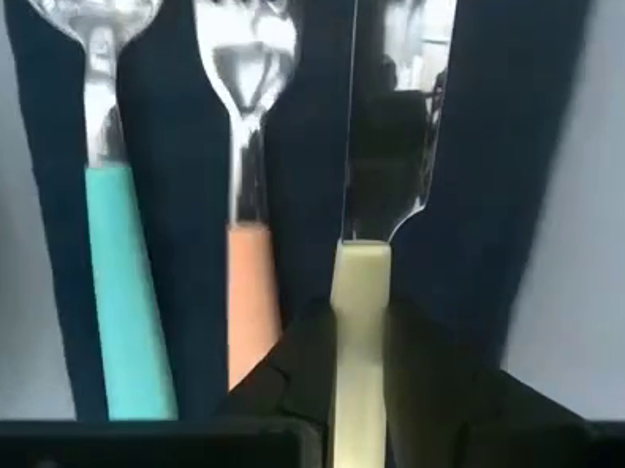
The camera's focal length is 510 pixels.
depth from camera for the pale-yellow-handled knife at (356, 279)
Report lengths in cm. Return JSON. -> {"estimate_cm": 9.8}
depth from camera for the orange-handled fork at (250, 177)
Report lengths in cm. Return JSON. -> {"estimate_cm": 12.4}
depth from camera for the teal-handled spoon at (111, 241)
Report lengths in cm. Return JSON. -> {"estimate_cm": 13.1}
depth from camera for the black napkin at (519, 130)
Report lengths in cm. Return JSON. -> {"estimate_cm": 11.5}
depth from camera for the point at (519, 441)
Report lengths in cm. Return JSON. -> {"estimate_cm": 4.8}
